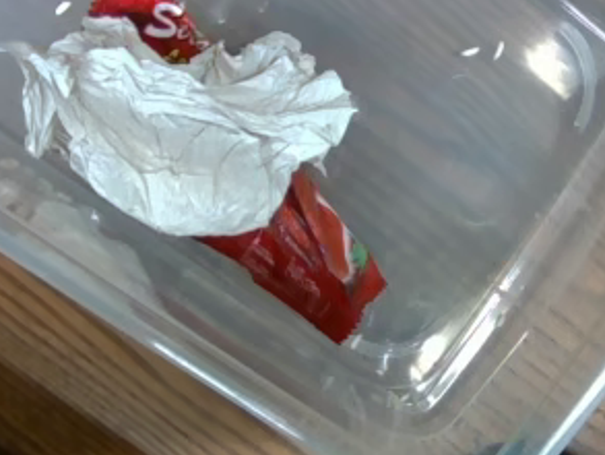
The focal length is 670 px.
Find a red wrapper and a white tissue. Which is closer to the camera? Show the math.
Red wrapper: pixel (300, 255), depth: about 22.7 cm
White tissue: pixel (195, 133), depth: about 19.9 cm
Compare the depths: 19.9 < 22.7
Answer: white tissue
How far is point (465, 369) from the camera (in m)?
0.268
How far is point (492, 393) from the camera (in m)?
0.270
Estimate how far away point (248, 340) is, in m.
0.255
